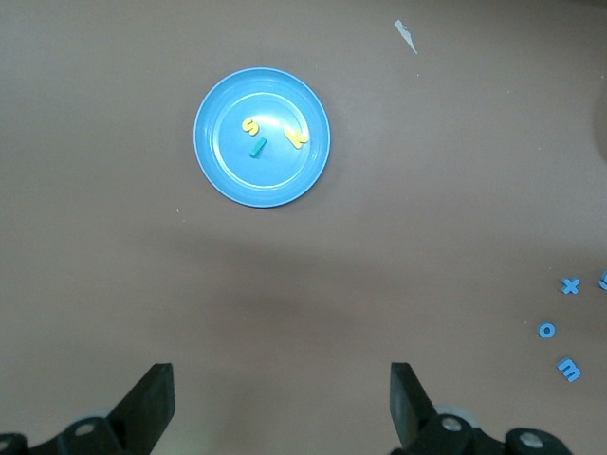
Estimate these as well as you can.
Input: How wide should I open the fingers to get around the blue plate?
Options: 5.9 centimeters | 3.3 centimeters | 10.9 centimeters | 19.8 centimeters
Output: 19.8 centimeters
